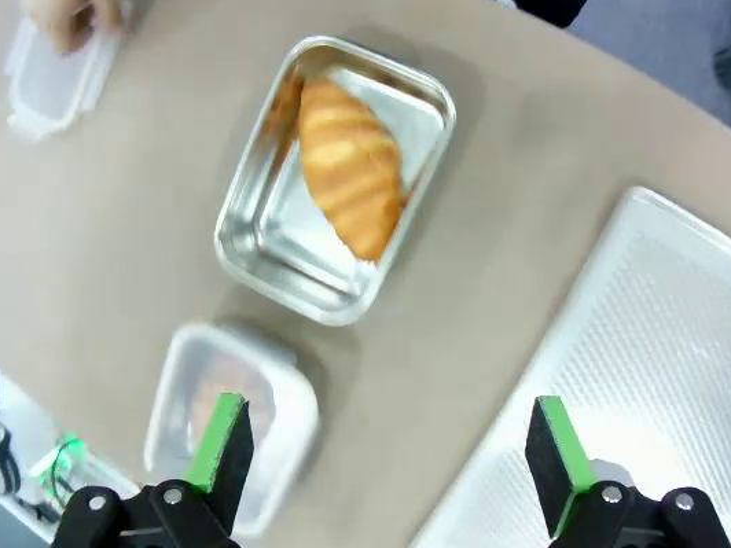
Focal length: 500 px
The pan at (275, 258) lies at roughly 41 cm from the camera.
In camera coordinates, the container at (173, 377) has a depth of 40 cm.
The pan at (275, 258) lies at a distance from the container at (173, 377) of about 13 cm.
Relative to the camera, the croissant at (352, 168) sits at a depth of 34 cm.
